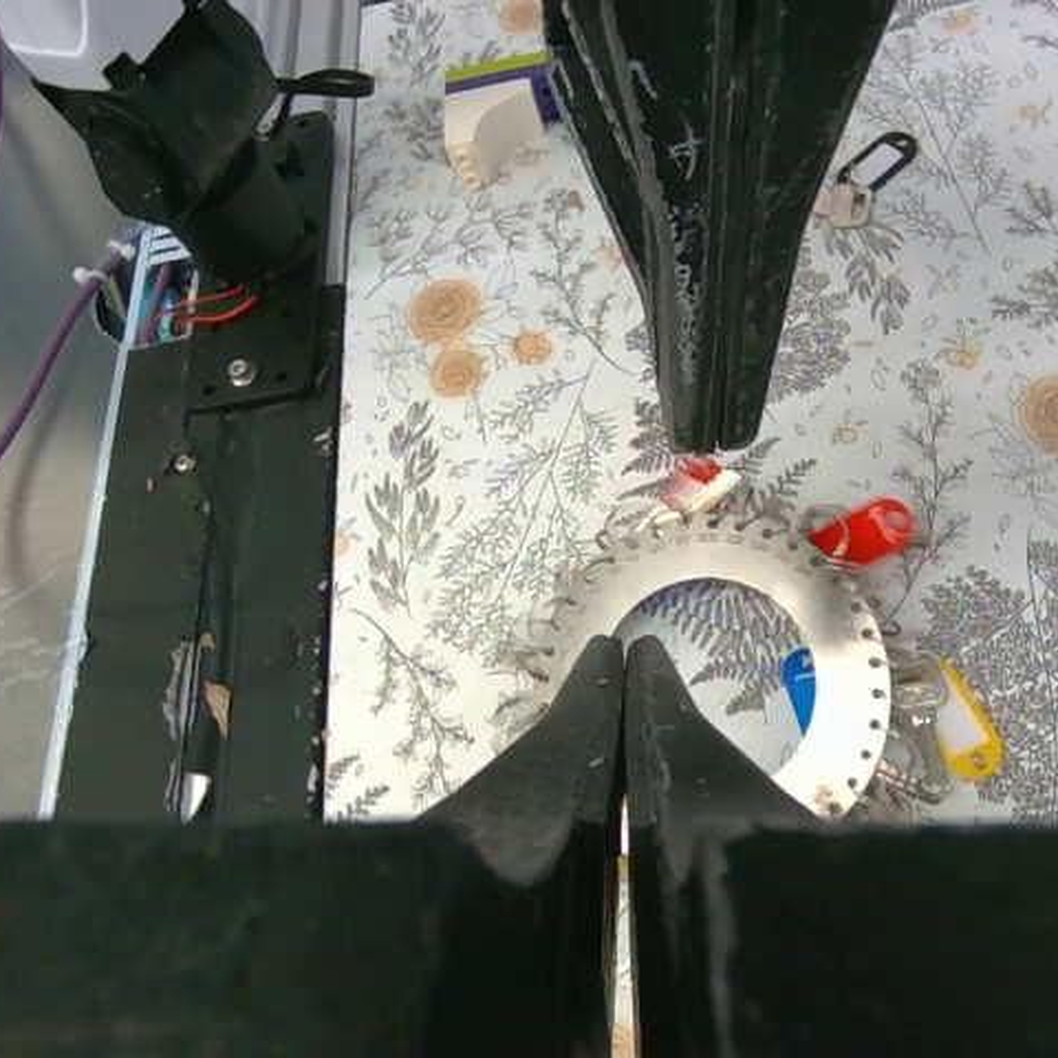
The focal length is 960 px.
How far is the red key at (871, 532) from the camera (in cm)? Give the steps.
Actual size ≈ 3.9 cm
Edges: (825, 552), (910, 516)
Size in pixels = √((910 - 825)² + (552 - 516)²) = 92 px
Depth = focal length × actual size / size in pixels = 960 × 3.9 / 92 = 40.7 cm
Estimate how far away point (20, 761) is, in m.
0.42
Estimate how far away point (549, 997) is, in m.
0.06
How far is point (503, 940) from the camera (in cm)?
4.5
